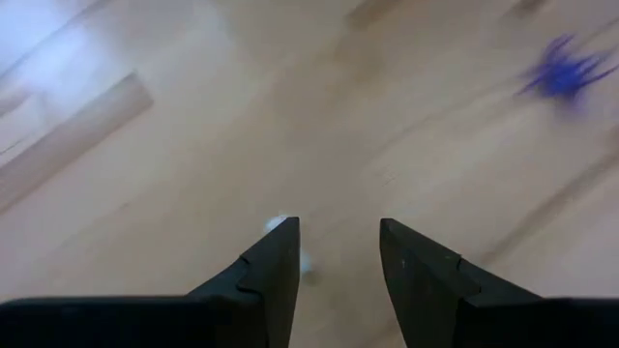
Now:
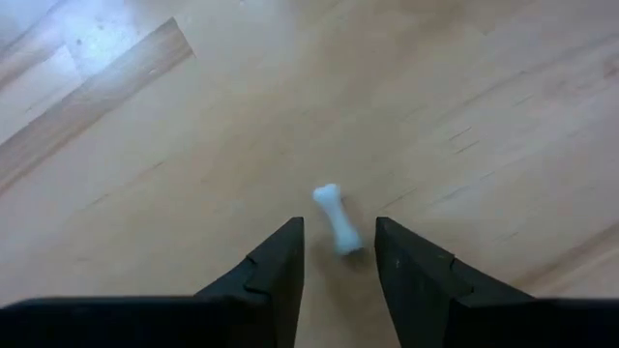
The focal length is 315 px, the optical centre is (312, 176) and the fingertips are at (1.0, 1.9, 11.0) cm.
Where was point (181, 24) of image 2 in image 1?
[142, 78]
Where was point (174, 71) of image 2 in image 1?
[137, 119]
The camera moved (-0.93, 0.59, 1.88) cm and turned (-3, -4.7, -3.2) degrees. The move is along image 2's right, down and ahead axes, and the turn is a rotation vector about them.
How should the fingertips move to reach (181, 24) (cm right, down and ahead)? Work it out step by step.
Same point in image 1: (142, 78)
Lens distortion: small
Without the rotation = (142, 78) rotated by (3, 4.7, 3.2) degrees = (177, 55)
Shift in y = 55 - 24 = 31 px
Pixels from centre = 55 - 176 = -121 px
Depth = (focal length * move down - pixels from centre * move ahead) / shift = (315 * 0.59 - (-121) * 1.88) / 31 = (185.85 - (-227.48)) / 31 = 413.33 / 31 = 13.3 cm
Right of the camera = (x - centre x) * depth / focal length = (181 - 312) * 13.3 / 315 = -5.5 cm
Down from the camera = (y - centre y) * depth / focal length = (24 - 176) * 13.3 / 315 = -6.4 cm
Offset = (right, down, depth) - fingertips = (-5.5, -6.4, 13.3) - (1.0, 1.9, 11.0) = (-6.5, -8.3, 2.3) cm
If I closed now, would that point be between the fingertips? no
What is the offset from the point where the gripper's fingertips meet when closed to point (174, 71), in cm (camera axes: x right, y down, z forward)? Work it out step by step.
Same point in image 1: (137, 119)
Lens distortion: small
Without the rotation = (137, 119) rotated by (3, 4.7, 3.2) degrees = (171, 96)
Shift in y = 96 - 71 = 25 px
Pixels from centre = 96 - 176 = -80 px
Depth = (focal length * move down - pixels from centre * move ahead) / shift = (315 * 0.59 - (-80) * 1.88) / 25 = (185.85 - (-150.4)) / 25 = 336.25 / 25 = 13.4 cm
Right of the camera = (x - centre x) * depth / focal length = (174 - 312) * 13.4 / 315 = -5.9 cm
Down from the camera = (y - centre y) * depth / focal length = (71 - 176) * 13.4 / 315 = -4.5 cm
Offset = (right, down, depth) - fingertips = (-5.9, -4.5, 13.4) - (1.0, 1.9, 11.0) = (-6.9, -6.4, 2.4) cm
If I closed now, would that point be between the fingertips? no
